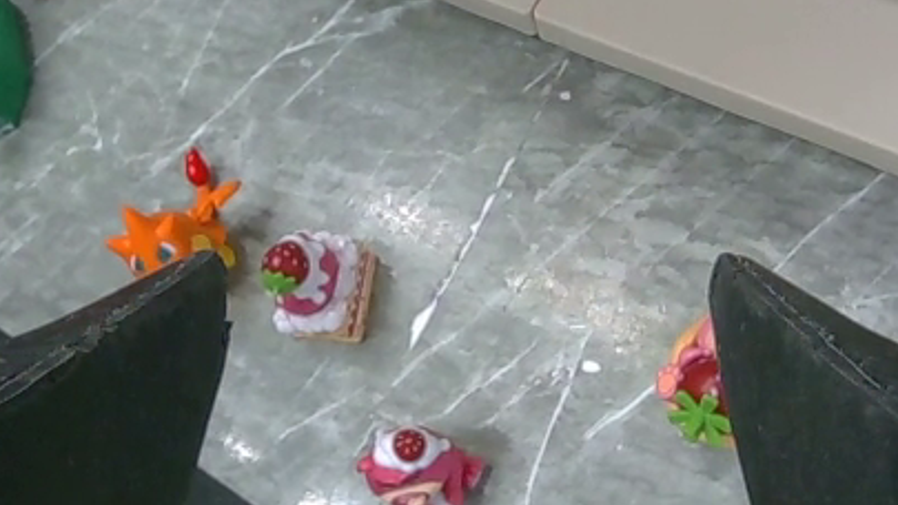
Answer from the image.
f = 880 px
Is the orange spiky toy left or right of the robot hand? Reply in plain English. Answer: Left.
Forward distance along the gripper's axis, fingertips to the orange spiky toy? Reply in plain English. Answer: Something like 16.2 centimetres.
